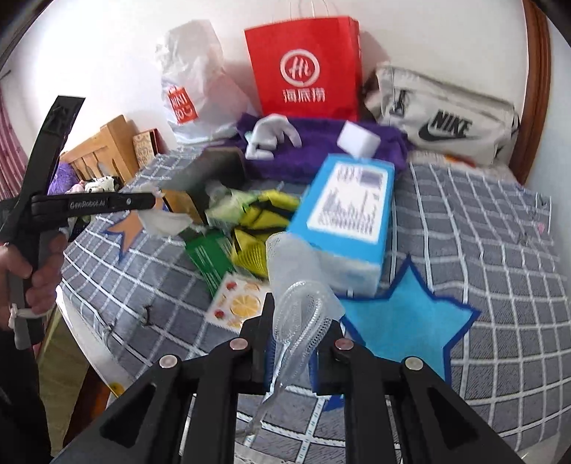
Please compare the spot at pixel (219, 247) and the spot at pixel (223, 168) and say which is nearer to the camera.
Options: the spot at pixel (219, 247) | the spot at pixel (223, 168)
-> the spot at pixel (219, 247)
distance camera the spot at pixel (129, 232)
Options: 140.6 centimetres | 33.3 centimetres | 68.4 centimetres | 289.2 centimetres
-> 33.3 centimetres
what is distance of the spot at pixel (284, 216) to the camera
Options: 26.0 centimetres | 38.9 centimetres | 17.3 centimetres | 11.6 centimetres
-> 26.0 centimetres
